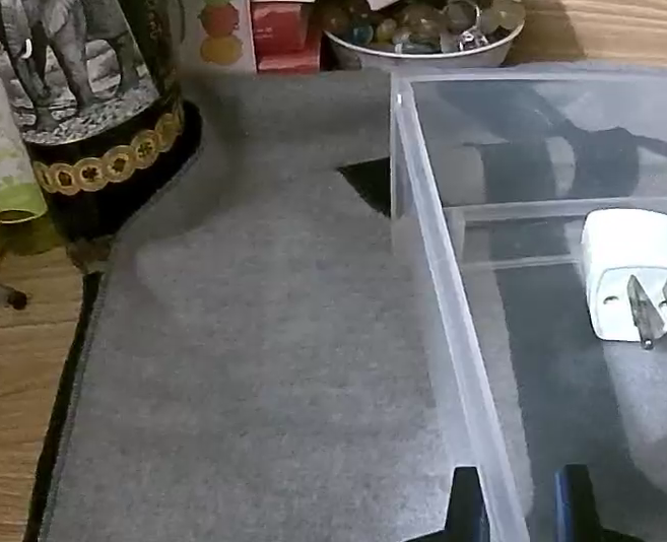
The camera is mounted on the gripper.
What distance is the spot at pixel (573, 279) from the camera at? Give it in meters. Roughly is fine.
around 0.22 m
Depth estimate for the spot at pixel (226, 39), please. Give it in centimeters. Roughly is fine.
around 27 cm
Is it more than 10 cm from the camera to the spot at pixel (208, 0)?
yes
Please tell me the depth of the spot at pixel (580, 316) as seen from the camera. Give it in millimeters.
around 210 mm
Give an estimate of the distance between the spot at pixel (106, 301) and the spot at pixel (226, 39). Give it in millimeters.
around 129 mm
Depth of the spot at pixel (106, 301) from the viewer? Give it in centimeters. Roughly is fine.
around 22 cm
